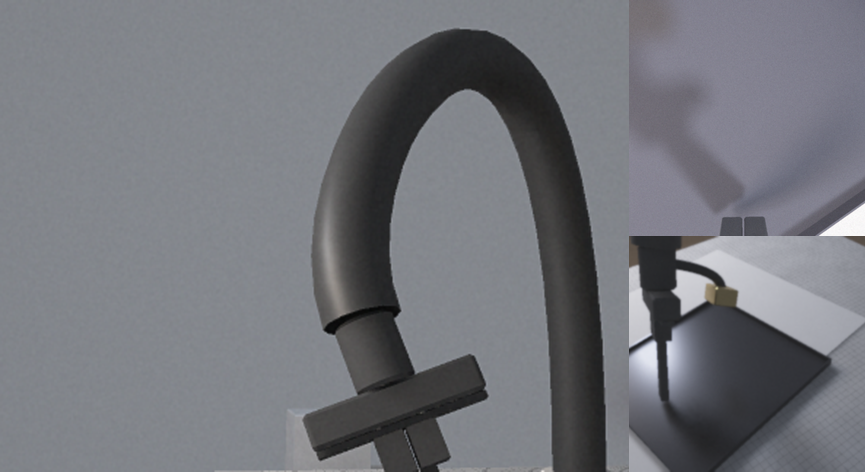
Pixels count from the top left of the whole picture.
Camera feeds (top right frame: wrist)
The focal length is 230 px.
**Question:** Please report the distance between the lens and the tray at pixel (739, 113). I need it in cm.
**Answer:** 12.5 cm

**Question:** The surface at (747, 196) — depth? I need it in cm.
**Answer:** 14.8 cm

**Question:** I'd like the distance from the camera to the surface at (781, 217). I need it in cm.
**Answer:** 16.8 cm

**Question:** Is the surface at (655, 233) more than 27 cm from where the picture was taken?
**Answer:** Nope

